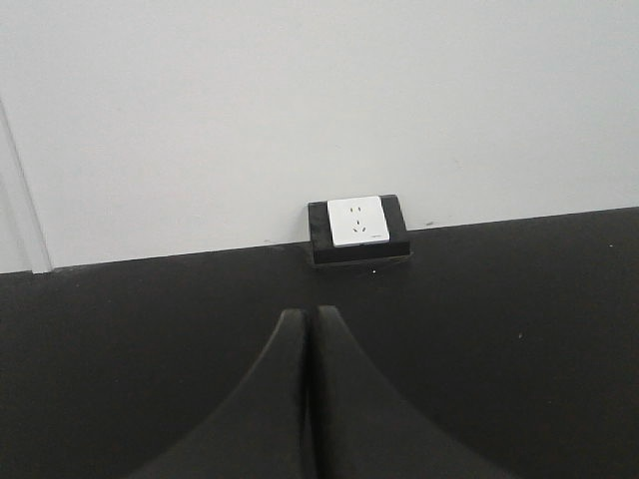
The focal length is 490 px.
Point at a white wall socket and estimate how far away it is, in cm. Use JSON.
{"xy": [357, 220], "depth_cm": 75.7}
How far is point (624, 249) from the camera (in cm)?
70.3
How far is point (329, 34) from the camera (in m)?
0.703
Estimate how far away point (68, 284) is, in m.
0.744
